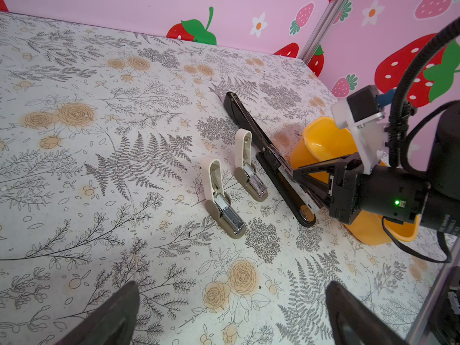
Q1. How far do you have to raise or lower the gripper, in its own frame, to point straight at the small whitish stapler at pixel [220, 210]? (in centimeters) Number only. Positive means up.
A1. -6.2

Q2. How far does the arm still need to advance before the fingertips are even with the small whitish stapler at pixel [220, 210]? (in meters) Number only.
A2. 0.155

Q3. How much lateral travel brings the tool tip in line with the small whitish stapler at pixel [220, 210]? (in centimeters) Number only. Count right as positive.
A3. -1.7

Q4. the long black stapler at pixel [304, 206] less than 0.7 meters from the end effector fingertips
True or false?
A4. True

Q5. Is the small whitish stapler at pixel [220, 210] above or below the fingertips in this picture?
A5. Above

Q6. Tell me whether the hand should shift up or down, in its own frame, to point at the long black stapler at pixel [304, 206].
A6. down

